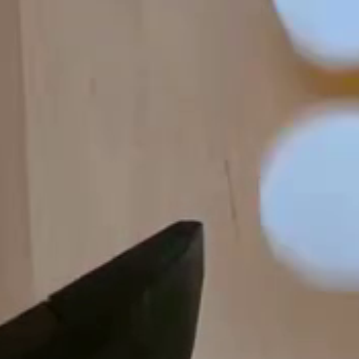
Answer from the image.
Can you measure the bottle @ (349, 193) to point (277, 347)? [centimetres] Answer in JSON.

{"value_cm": 8.4}

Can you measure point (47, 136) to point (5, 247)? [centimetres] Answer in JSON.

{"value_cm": 4.4}

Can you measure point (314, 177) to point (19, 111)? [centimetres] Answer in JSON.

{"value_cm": 13.8}

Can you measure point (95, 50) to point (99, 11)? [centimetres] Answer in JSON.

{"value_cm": 1.6}

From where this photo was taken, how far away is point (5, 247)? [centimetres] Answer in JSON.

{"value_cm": 26.6}

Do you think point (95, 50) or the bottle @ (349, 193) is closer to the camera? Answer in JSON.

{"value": "bottle @ (349, 193)"}

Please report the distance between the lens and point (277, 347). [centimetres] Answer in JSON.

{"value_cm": 23.8}

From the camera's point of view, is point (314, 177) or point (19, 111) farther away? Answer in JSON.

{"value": "point (19, 111)"}

